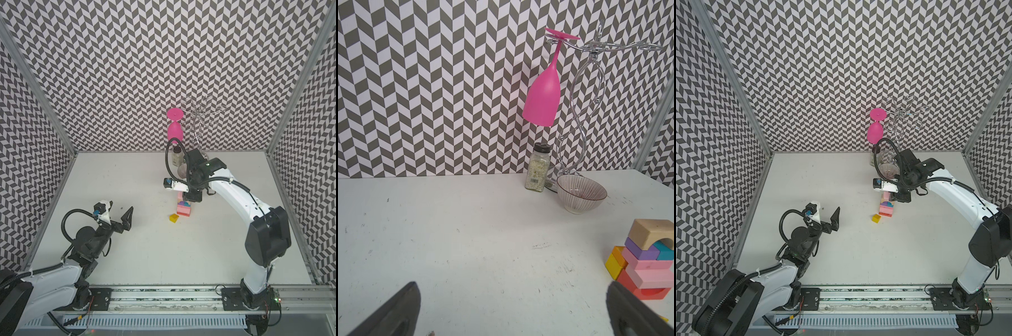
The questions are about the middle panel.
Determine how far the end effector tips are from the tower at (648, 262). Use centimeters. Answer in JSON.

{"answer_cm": 26.3}

